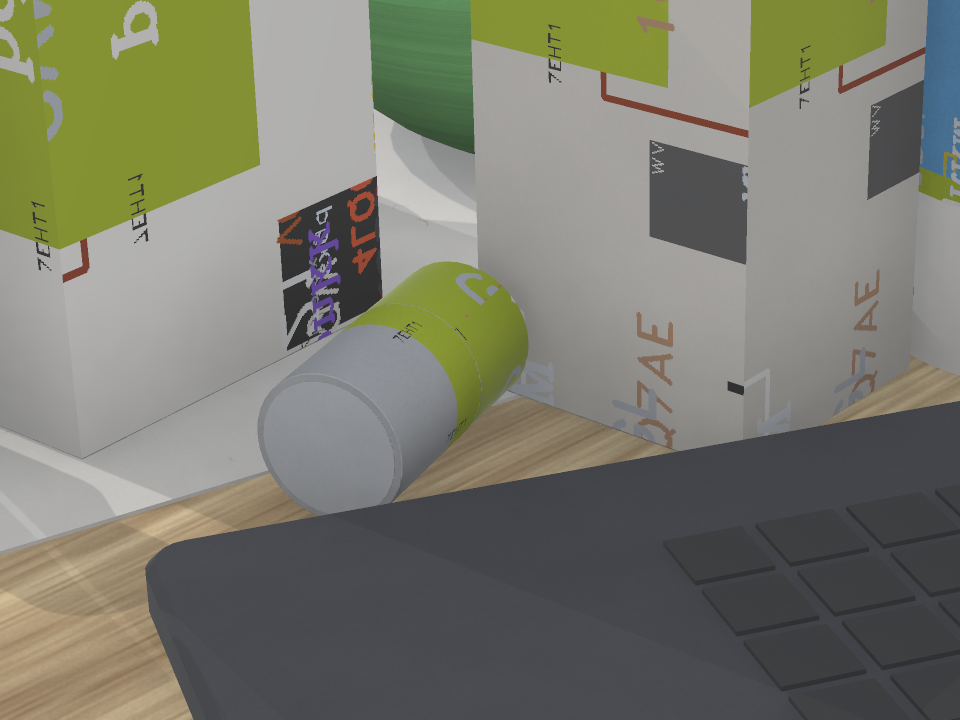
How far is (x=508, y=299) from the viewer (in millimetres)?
545

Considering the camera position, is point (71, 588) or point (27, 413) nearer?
point (71, 588)

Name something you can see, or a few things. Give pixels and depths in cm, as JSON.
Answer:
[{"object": "battery", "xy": [393, 389], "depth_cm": 50.3}]

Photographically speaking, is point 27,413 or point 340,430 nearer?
point 340,430

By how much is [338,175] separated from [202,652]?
0.16m

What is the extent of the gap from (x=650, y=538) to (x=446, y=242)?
0.590 feet

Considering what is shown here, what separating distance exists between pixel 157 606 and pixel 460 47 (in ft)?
0.72

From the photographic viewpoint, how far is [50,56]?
504mm

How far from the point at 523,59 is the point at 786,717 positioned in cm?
16.5

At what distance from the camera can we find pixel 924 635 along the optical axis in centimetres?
44.6

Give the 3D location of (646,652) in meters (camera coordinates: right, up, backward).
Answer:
(0.029, -0.051, -0.445)

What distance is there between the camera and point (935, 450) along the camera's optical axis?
20.11 inches

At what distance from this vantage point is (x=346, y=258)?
59.2 cm

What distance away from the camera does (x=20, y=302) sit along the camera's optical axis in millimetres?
535

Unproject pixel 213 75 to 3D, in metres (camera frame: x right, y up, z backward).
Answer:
(-0.057, 0.061, -0.542)

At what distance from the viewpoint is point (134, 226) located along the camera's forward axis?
0.54m

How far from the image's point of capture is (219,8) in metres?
0.54

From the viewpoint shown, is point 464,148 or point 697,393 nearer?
point 697,393
